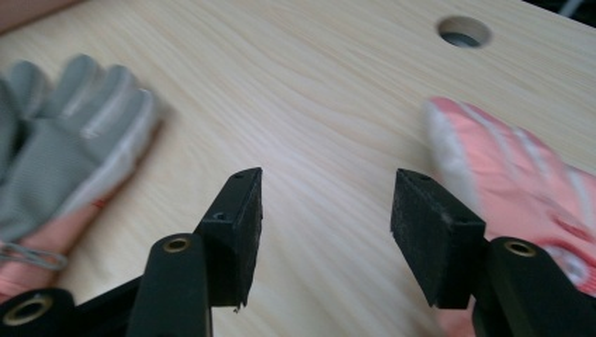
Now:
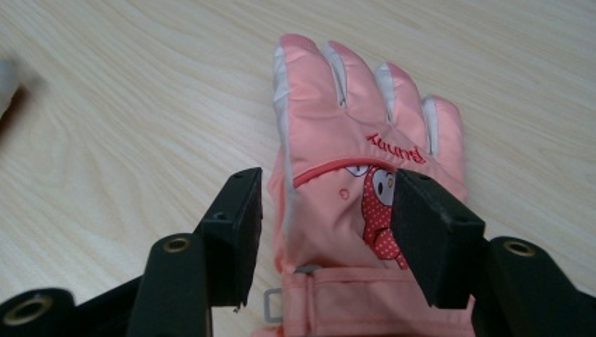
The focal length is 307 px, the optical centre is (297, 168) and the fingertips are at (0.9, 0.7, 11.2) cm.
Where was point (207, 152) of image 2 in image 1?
[340, 199]
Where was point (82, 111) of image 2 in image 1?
[214, 145]
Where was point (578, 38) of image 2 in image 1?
out of view
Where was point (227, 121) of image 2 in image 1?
[356, 169]
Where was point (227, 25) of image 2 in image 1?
[343, 72]
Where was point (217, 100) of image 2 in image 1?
[343, 146]
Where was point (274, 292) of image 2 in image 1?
out of view
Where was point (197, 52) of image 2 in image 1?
[318, 96]
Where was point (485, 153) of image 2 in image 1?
out of view
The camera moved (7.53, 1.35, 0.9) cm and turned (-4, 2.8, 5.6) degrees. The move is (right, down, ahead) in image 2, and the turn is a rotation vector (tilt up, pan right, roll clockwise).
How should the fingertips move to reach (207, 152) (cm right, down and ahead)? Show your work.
Match in image 1: (340, 199)
Lens distortion: small
Corrected for the turn = (340, 199) rotated by (4, -2.8, -5.6) degrees = (326, 174)
Shift in x = 326 - 207 = 119 px
Pixels from centre = 326 - 297 = 29 px
Depth = (focal length · move right - pixels from centre · move ahead) / shift = (307 · 7.53 - 29 · 0.9) / 119 = (2311.71 - 26.1) / 119 = 2285.61 / 119 = 19.2 cm
Right of the camera = (x - centre x) · depth / focal length = (207 - 297) · 19.2 / 307 = -5.6 cm
Down from the camera = (y - centre y) · depth / focal length = (152 - 168) · 19.2 / 307 = -1.0 cm
From the fingertips = (right, down, depth) - fingertips = (-5.6, -1.0, 19.2) - (0.9, 0.7, 11.2) = (-6.5, -1.7, 8.0) cm
Is that point where the fingertips would close? no
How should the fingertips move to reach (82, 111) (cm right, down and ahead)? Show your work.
Match in image 1: (214, 145)
Lens distortion: small
Corrected for the turn = (214, 145) rotated by (4, -2.8, -5.6) degrees = (194, 132)
Shift in x = 194 - 82 = 112 px
Pixels from centre = 194 - 297 = -103 px
Depth = (focal length · move right - pixels from centre · move ahead) / shift = (307 · 7.53 - (-103) · 0.9) / 112 = (2311.71 - (-92.7)) / 112 = 2404.41 / 112 = 21.5 cm
Right of the camera ≈ -15.3 cm
Down from the camera ≈ -4.0 cm
From the fingertips = (right, down, depth) - fingertips = (-15.3, -4.0, 21.5) - (0.9, 0.7, 11.2) = (-16.2, -4.7, 10.3) cm
Is that point where the fingertips would close? no
